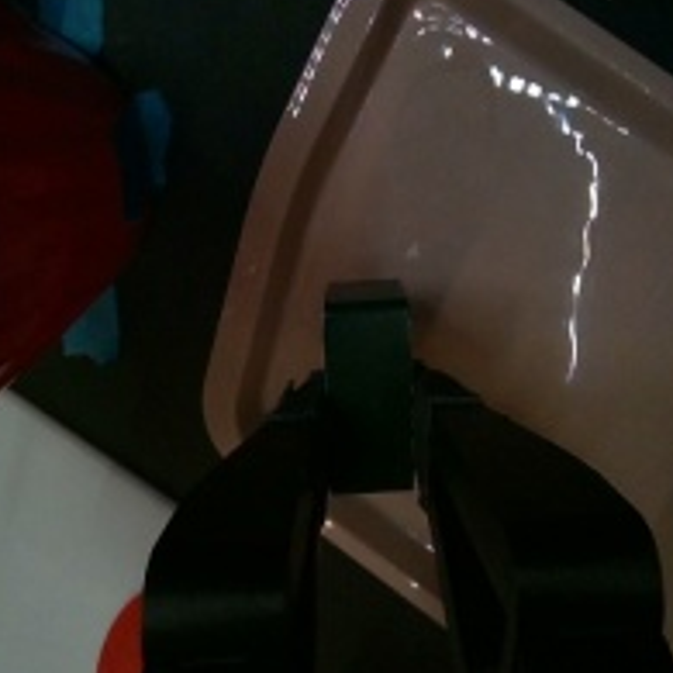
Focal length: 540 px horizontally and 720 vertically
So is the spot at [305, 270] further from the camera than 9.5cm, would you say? yes
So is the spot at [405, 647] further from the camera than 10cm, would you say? yes
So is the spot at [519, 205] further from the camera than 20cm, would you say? no
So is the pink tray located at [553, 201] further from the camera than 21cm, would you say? no
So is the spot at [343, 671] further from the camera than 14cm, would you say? yes
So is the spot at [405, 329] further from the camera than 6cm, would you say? yes
